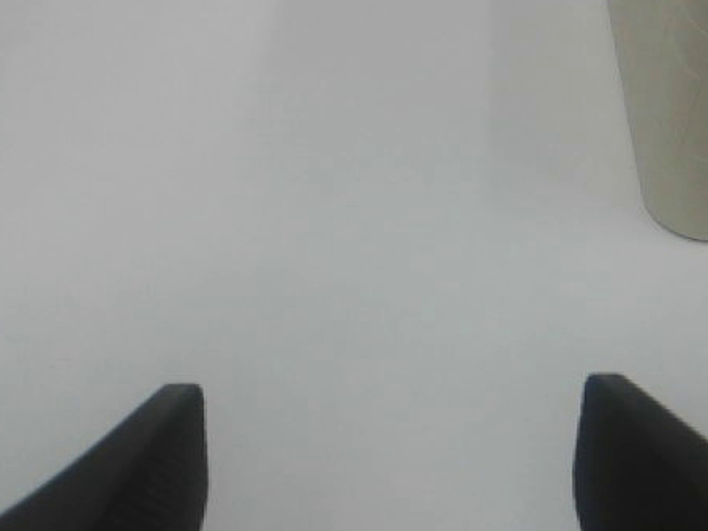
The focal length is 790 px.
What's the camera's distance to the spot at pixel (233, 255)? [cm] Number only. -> 43.0
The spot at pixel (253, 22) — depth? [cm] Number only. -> 54.6
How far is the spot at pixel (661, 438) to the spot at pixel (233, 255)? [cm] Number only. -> 35.1
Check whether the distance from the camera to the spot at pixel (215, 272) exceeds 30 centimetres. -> Yep.
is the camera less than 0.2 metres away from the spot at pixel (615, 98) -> Nope.
